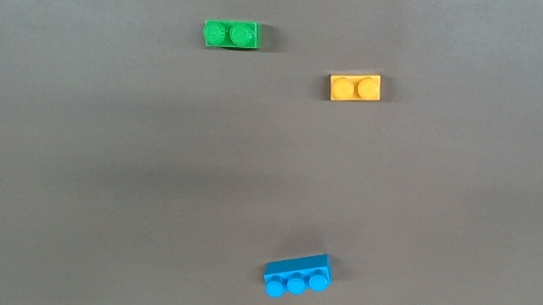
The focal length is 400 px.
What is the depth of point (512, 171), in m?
0.562
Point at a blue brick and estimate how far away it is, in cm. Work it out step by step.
Pixel: (297, 273)
Edges: (264, 280), (331, 271)
Apparent size = sqrt((331 - 264)^2 + (280 - 271)^2) = 68 px
Actual size ≈ 10.1 cm
Distance = focal length * actual size / apparent size = 400 * 10.1 / 68 = 59.4 cm
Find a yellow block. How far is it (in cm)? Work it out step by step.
Pixel: (347, 88)
Edges: (331, 88), (379, 88)
Apparent size = 379 - 331 = 48 px
Actual size ≈ 5.9 cm
Distance = focal length * actual size / apparent size = 400 * 5.9 / 48 = 49.2 cm
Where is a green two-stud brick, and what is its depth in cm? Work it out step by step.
Pixel: (220, 33)
Edges: (203, 33), (259, 35)
Apparent size = sqrt((259 - 203)^2 + (35 - 33)^2) = 56 px
Actual size ≈ 6.7 cm
Distance = focal length * actual size / apparent size = 400 * 6.7 / 56 = 47.9 cm
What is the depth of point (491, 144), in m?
0.552
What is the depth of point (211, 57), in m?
0.529
